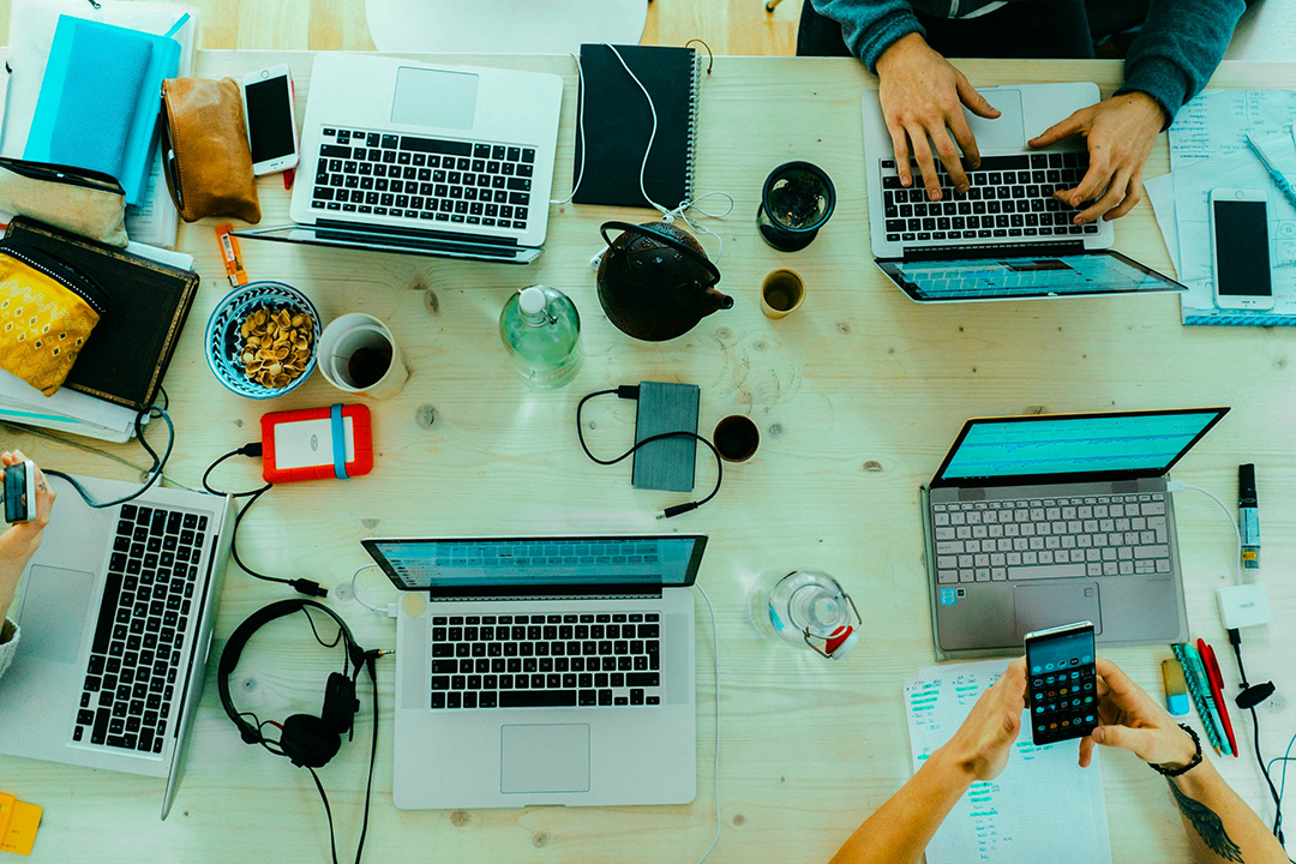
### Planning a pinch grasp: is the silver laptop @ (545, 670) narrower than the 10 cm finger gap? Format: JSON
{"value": false}

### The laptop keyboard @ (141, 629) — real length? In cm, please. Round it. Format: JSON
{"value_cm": 28}

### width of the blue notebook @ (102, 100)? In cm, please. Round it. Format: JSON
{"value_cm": 15}

